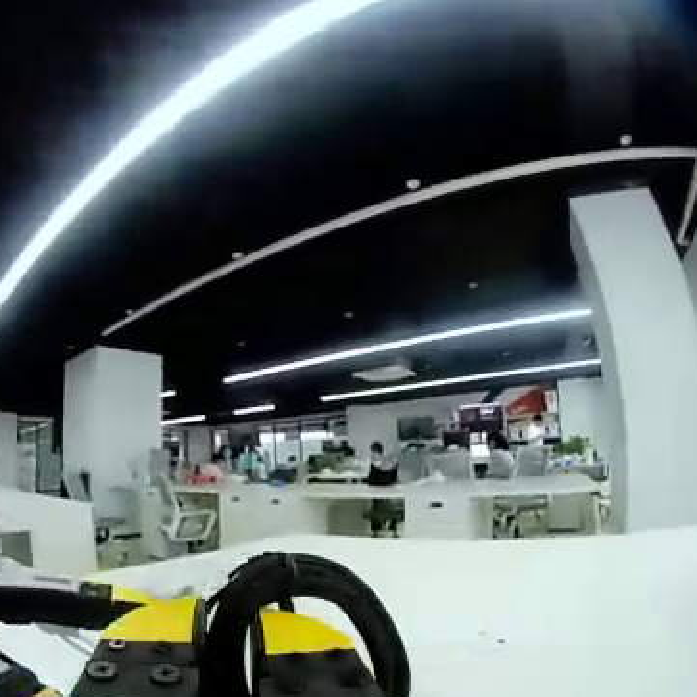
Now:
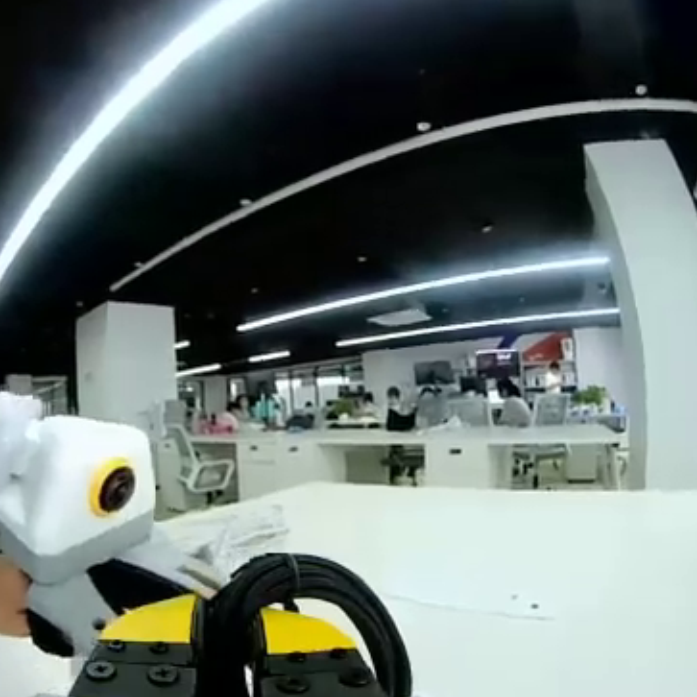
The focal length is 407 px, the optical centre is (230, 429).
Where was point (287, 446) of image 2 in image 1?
[268, 498]
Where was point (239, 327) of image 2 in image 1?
[225, 379]
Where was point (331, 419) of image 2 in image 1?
[313, 473]
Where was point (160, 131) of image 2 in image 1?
[160, 180]
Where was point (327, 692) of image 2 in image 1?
on the gripper
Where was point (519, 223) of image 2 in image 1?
[504, 278]
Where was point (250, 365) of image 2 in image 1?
[235, 418]
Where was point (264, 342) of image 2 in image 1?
[249, 395]
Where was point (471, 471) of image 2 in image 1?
[452, 523]
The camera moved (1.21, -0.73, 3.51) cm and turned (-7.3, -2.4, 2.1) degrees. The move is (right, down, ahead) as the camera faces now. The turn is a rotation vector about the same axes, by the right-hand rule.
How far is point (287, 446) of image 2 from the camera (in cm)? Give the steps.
In image 1: (268, 498)
Lens distortion: small
Corrected for the turn = (268, 498) rotated by (7.3, 2.4, -2.1) degrees = (286, 444)
Disparity in y = 444 - 446 = -2 px, too small to triangulate
Depth: about 305.8 cm
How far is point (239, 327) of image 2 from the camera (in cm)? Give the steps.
In image 1: (225, 379)
Lens distortion: small
Corrected for the turn = (225, 379) rotated by (7.3, 2.4, -2.1) degrees = (239, 325)
Disparity in y = 325 - 327 = -2 px, too small to triangulate
Depth: about 546.0 cm
